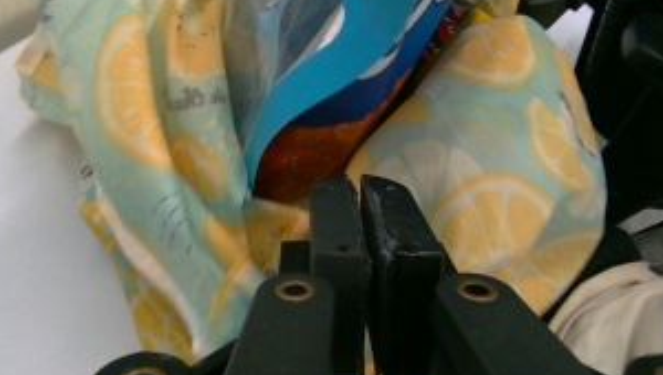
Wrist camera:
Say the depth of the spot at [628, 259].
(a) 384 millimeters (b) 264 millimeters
(a)
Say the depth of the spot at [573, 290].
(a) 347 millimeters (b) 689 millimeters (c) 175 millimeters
(a)
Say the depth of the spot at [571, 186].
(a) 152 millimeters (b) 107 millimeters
(a)
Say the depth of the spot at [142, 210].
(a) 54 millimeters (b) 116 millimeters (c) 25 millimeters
(b)
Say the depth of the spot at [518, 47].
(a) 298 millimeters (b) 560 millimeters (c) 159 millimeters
(c)
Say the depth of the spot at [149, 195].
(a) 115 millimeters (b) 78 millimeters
(a)
